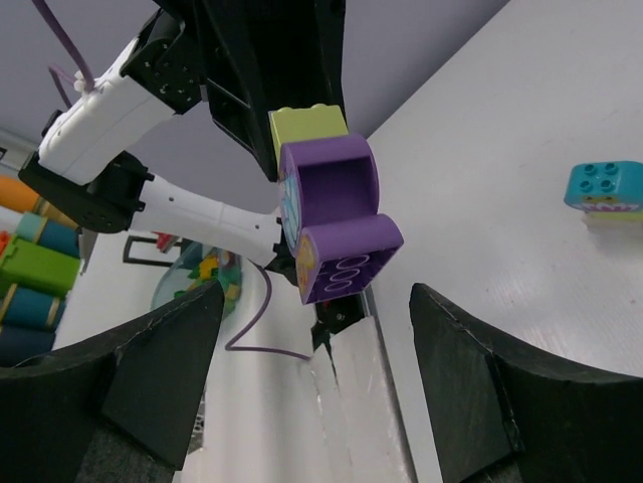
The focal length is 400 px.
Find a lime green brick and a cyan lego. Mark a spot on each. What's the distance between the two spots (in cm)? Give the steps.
Lime green brick: pixel (319, 121), depth ~ 17.7 cm
Cyan lego: pixel (608, 186), depth ~ 32.6 cm
Offset across the image ~ 23.8 cm
Depth offset = 32.6 - 17.7 = 14.9 cm
Straight-line distance = sqrt(offset across the image**2 + depth offset**2) = sqrt(23.8**2 + 14.9**2) = 28.1 cm
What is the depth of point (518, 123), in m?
0.52
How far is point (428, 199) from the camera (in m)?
0.59
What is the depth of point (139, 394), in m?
0.08
